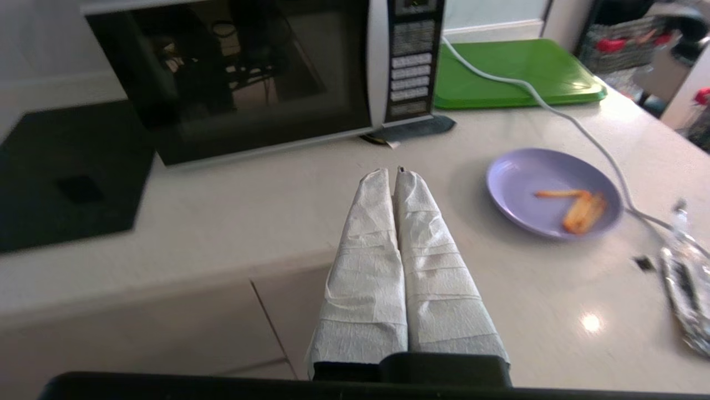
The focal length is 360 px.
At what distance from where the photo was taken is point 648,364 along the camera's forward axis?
0.390 meters

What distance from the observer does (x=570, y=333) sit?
416 mm

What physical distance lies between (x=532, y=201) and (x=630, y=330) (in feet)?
0.726

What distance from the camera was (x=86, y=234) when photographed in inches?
22.06

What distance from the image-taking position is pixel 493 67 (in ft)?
2.786

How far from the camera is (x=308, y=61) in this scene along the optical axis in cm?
52.9

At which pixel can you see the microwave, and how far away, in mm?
(250, 73), 520 mm

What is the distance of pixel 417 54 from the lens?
1.857ft

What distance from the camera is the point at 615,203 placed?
53.5 centimetres

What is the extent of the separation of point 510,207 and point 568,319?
0.618ft

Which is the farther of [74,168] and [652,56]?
[652,56]

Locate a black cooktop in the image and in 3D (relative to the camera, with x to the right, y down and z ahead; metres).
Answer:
[67, 171], at (-0.551, -0.057, 0.671)

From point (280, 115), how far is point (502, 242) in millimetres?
393

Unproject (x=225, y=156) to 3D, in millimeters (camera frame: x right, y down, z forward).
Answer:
(-223, -76, 604)

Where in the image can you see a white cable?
[577,125]

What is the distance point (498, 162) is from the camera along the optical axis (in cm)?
60.0

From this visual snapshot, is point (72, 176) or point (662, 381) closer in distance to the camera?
point (662, 381)

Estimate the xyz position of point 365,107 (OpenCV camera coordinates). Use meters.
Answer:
(0.015, -0.160, 0.607)

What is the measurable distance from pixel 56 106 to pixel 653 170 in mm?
1299

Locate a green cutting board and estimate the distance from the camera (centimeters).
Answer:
(516, 73), 82.6 centimeters

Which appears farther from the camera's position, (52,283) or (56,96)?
(56,96)

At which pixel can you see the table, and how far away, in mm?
(232, 222), 556 mm
